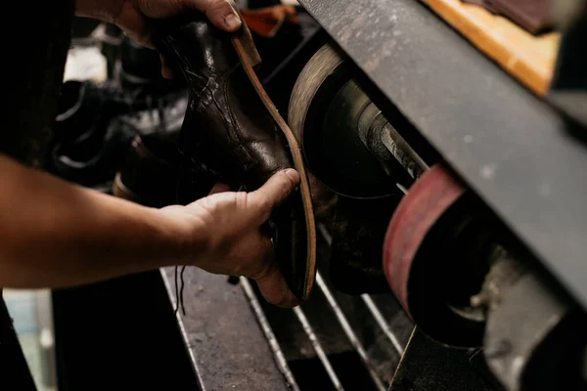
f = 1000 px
If you measured straight from the shoe sole @ x=293, y=144 to the red machine wheel @ x=415, y=226 with a ruler, what would you get? (in cm) Roughly is fine.
Answer:
About 23 cm, straight-line.
So which is further, the shoe sole or the spot at pixel x=128, y=251?
Answer:
Looks like the shoe sole.
Tell me how far into the scene the red machine wheel @ x=415, y=226 sits, measured from the camera. (in cm) Roughly is fine.
Answer:
Roughly 82 cm.
How far back from the lens is the spot at pixel x=470, y=65? (in cm) Roughly is fine.
Answer:
It's 80 cm away.
What depth would a depth sensor at the camera report for the spot at pixel x=429, y=216? (in cm) Roughly is fine.
Answer:
It's 81 cm away.
Check: the spot at pixel x=46, y=253 nearer than 100 cm to camera? Write 1 for yes and 0 for no.
Answer:
1
how far the spot at pixel x=429, y=216 from the spot at pixel x=46, y=253
(in cm) Roughly is fine.
Answer:
They're about 31 cm apart.
